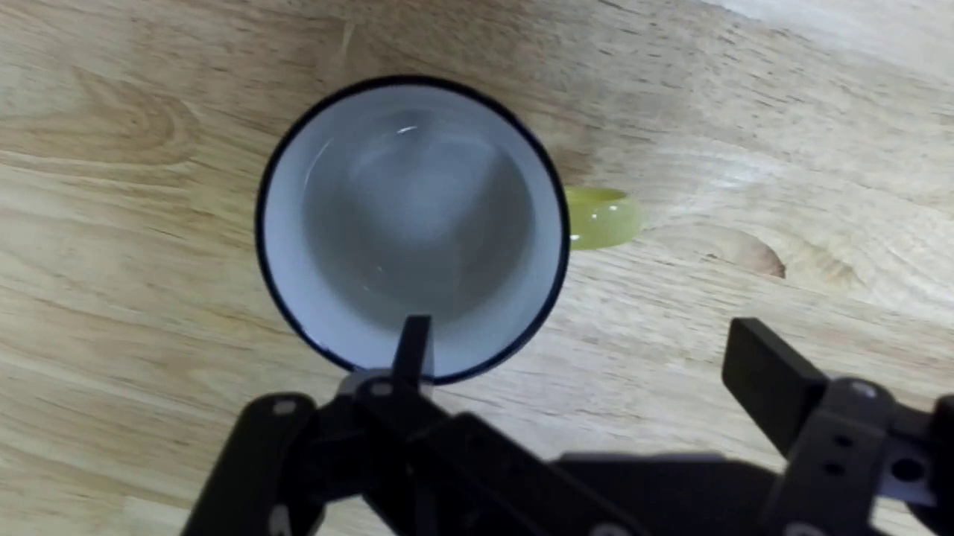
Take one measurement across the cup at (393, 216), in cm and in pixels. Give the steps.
Actual span ~ 9.9 cm
Edges: (284, 136), (541, 324)
Apparent span = sqrt((541 - 284)**2 + (324 - 136)**2) = 318 px
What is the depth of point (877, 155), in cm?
24.8
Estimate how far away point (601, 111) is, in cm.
24.1
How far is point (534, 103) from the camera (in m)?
0.240
